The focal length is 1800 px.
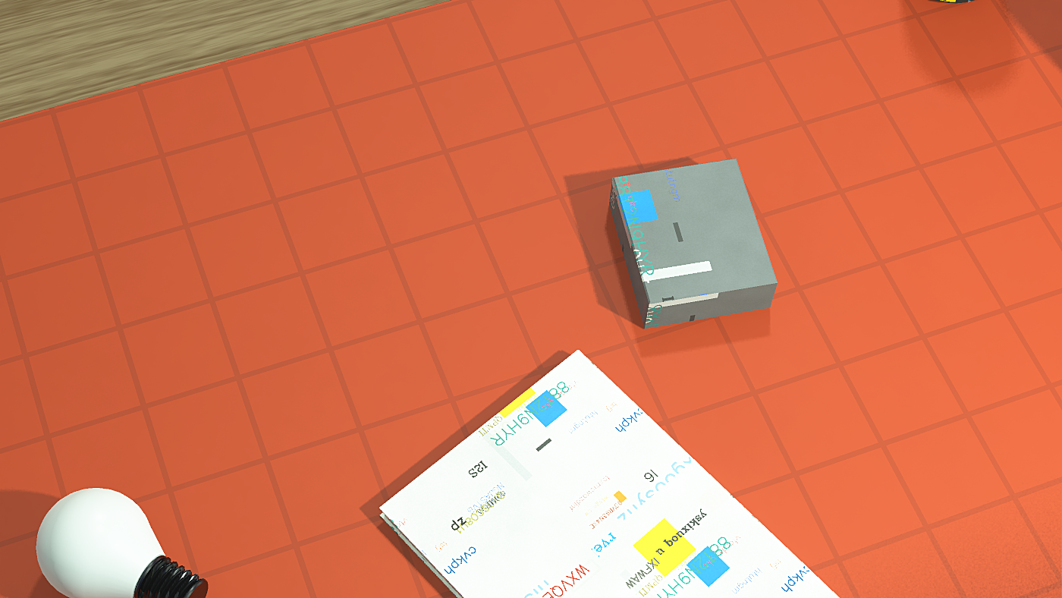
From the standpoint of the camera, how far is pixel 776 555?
0.905 meters

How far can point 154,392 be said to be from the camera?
94.9 centimetres

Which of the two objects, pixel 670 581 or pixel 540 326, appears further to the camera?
pixel 540 326

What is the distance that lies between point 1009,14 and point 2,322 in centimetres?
62.4

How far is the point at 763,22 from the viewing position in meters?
1.096

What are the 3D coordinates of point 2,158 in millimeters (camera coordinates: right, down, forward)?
(-300, -80, 1023)

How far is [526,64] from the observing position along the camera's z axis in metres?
1.073

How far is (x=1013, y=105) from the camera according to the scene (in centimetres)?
107.1

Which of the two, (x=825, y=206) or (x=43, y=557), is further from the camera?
(x=825, y=206)

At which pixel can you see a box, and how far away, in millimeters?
(691,243), 978 millimeters

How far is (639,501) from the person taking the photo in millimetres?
917

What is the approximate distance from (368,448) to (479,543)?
0.082 meters

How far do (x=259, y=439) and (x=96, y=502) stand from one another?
105 millimetres

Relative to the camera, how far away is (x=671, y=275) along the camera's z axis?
3.173ft

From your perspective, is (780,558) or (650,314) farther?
(650,314)

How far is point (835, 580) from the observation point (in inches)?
35.80

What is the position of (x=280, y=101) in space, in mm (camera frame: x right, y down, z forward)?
(-146, -115, 1051)

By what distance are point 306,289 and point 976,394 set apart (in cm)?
36.7
